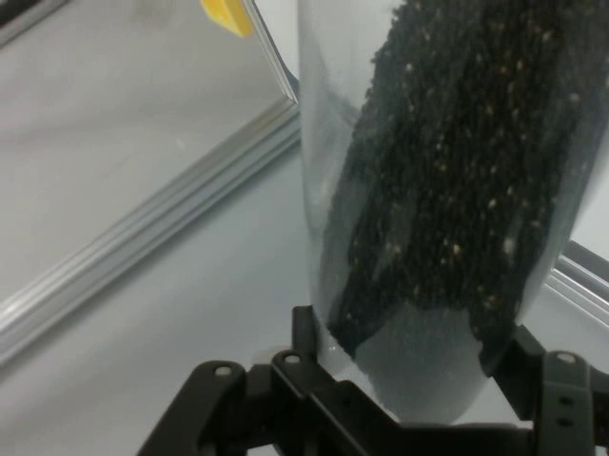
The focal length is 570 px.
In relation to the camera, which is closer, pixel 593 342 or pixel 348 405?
pixel 348 405

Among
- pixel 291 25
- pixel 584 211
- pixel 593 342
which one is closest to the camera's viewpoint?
pixel 584 211

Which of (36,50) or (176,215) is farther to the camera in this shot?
(36,50)

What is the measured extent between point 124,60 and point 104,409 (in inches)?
33.01

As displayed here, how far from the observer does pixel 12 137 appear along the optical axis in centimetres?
124.7

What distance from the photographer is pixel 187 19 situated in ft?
4.443

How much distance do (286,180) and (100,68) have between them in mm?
646

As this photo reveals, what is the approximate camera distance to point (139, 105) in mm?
1204

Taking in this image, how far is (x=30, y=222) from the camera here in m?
1.065

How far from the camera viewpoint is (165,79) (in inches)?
48.75

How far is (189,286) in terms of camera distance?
87.3 cm

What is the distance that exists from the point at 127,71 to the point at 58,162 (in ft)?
0.902

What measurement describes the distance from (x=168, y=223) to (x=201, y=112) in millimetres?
298

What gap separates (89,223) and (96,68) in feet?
1.566

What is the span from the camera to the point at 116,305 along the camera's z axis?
906 mm

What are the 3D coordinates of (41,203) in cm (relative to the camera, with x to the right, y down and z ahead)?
(-49.5, -4.4, 109.0)

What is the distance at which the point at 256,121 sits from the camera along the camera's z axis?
998mm

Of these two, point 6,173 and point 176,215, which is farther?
point 6,173

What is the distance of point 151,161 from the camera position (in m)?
1.091

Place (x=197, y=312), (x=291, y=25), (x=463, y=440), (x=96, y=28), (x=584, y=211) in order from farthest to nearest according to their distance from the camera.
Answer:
(x=96, y=28)
(x=197, y=312)
(x=291, y=25)
(x=584, y=211)
(x=463, y=440)

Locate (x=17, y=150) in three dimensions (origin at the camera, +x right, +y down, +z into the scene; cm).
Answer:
(-59.9, -16.1, 121.1)

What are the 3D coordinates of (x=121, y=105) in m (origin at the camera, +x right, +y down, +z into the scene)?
(-0.387, -0.257, 1.220)

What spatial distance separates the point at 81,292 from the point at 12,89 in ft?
2.308
